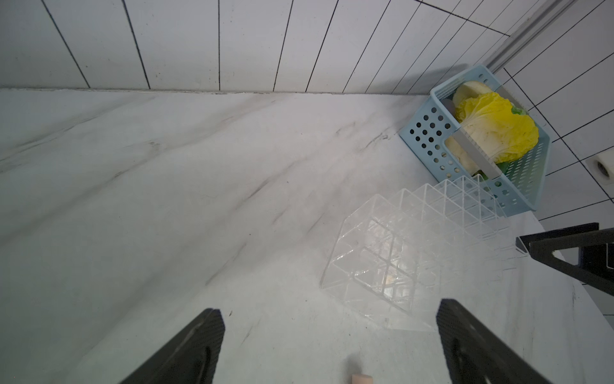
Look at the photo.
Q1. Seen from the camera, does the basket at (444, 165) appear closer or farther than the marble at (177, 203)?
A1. farther

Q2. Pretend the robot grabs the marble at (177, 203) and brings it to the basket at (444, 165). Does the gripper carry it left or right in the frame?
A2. right

